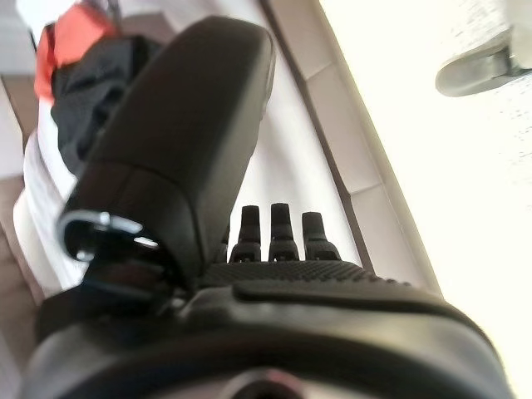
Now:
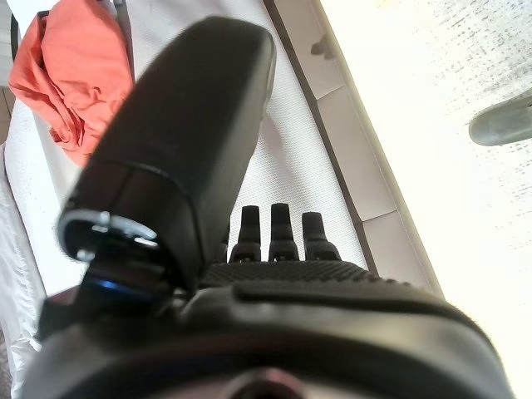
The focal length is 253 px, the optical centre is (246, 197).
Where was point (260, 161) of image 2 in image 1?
hidden
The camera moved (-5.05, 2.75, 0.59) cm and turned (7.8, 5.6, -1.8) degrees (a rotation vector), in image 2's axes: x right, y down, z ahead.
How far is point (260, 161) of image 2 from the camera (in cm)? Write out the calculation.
In image 1: hidden, so can't triangulate
Depth by eye ≈ 38.8 cm
